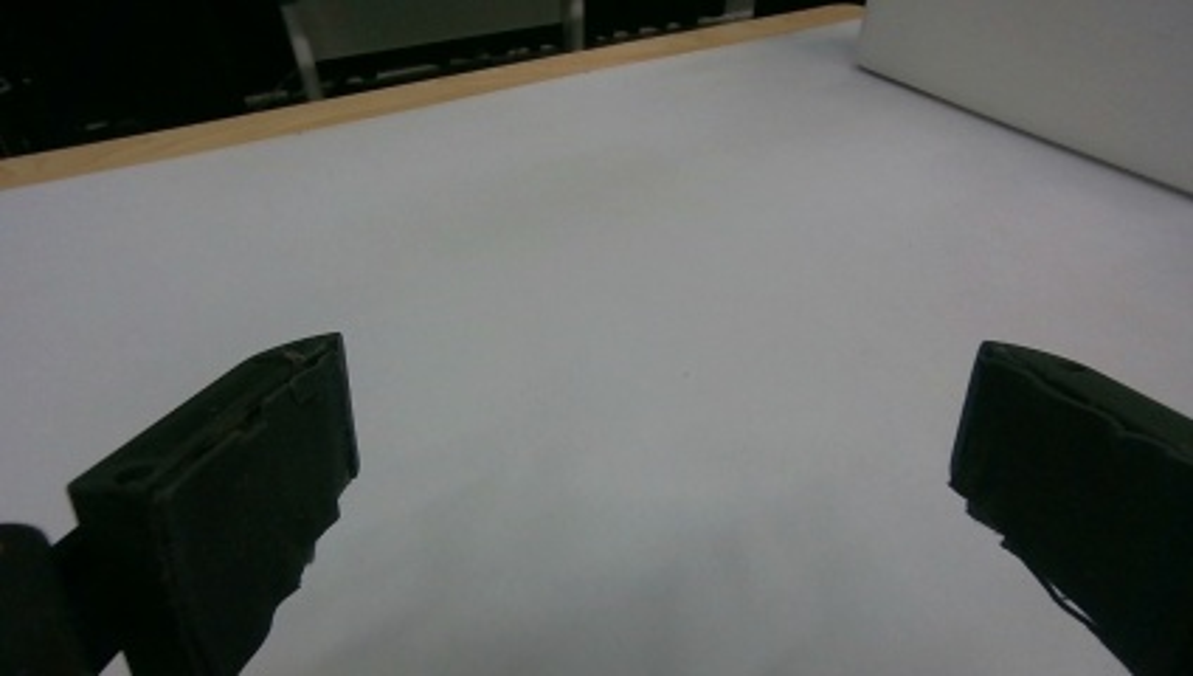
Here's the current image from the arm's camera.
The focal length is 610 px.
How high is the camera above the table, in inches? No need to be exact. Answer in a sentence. The camera is at 6 inches.
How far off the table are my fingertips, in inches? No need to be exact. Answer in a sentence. The drop is 3 inches.
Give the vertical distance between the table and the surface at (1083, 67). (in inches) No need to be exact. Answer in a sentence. It's 2 inches up.
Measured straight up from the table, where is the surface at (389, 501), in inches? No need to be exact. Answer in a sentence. It's 0 inches up.
